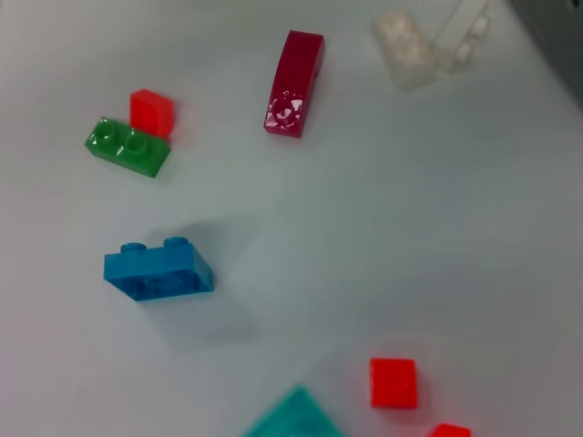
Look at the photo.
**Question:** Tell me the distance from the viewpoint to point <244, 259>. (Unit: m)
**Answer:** 0.223

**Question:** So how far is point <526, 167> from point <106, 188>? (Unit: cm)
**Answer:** 17.7

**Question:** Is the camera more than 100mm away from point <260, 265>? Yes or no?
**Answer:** Yes

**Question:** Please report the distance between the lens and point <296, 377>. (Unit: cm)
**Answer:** 20.4

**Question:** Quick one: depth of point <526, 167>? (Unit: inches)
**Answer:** 8.9

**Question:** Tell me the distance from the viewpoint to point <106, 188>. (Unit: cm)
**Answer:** 24.1

